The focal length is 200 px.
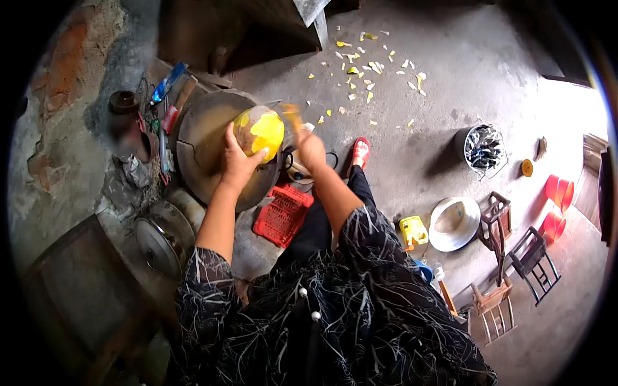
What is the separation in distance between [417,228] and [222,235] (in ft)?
3.599

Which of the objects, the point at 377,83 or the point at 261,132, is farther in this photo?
the point at 377,83

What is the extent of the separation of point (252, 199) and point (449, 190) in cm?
122.3

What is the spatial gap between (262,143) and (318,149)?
4.83 inches

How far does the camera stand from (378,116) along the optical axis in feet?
3.293

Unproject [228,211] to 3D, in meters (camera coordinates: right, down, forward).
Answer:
(-0.152, 0.028, 0.341)

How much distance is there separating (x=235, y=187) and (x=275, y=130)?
14.5cm

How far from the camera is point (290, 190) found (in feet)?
3.995

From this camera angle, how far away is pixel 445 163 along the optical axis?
1.029m

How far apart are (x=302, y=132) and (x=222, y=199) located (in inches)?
9.26

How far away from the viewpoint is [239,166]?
36.4 cm

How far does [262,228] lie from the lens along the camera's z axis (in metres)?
1.300

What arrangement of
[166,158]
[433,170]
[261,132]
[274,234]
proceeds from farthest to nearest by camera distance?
1. [274,234]
2. [433,170]
3. [166,158]
4. [261,132]

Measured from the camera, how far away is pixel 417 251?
4.223 feet

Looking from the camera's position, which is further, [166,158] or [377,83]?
[377,83]

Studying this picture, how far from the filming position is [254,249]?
3.839 ft

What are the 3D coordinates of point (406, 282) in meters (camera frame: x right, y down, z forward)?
(0.121, 0.109, 0.214)

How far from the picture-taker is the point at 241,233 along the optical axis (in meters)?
1.226

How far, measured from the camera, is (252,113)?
1.239 ft

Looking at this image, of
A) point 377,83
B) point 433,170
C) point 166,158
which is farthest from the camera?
point 433,170

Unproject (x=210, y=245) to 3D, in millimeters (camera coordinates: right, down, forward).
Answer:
(-169, 81, 294)

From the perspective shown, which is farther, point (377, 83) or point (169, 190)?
point (377, 83)

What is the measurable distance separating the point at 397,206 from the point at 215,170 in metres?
1.081
